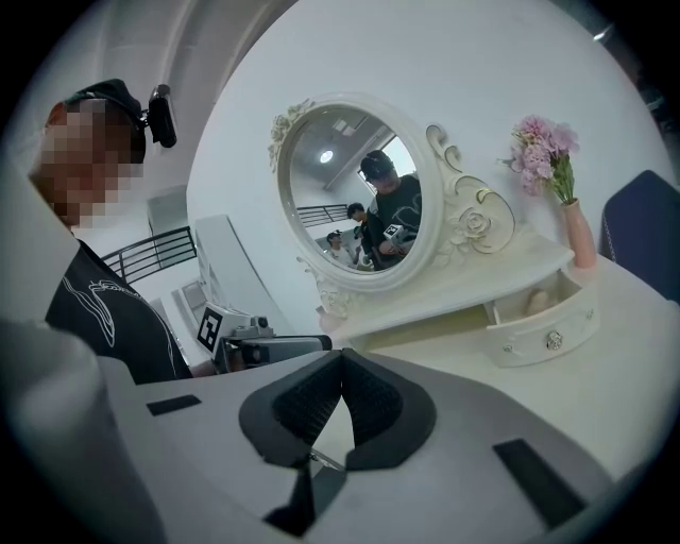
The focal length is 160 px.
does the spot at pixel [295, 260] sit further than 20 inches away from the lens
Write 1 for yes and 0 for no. 1
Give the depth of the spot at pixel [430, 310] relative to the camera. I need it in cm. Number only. 30.1
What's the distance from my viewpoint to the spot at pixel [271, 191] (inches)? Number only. 25.8
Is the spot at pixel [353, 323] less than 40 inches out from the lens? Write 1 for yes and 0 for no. 1
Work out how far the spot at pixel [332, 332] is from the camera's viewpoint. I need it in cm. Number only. 59.8
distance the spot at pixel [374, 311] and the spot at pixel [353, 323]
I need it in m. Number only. 0.088
